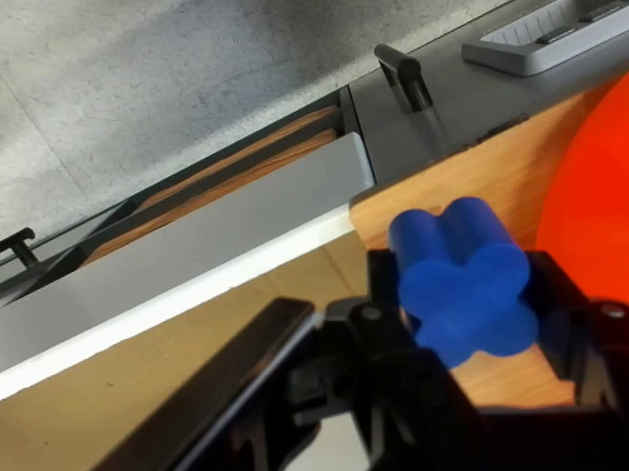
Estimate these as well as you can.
**Question:** From this vantage point, how far off is the surface at <285, 359>? In centimetres, please. No need to be exact. Just the number.
**Answer:** 11

**Question:** At what distance from the camera does the surface at <422, 41> appear? In centimetres, please. No need to be exact. Just the number.
**Answer:** 74

**Question:** The surface at <474, 19> is how far from the surface at <422, 41>? In centimetres, please. No need to be exact. Just the number.
**Answer:** 8

**Question:** Does the camera see the surface at <77, 464> from a shorter distance than the surface at <261, 213>? (yes/no)
**Answer:** no

**Question:** Distance of the surface at <493, 394> from camera < 60 cm? (yes/no)
**Answer:** yes

**Question:** Would you say the surface at <474, 19> sits under 130 cm away from the camera? (yes/no)
**Answer:** yes

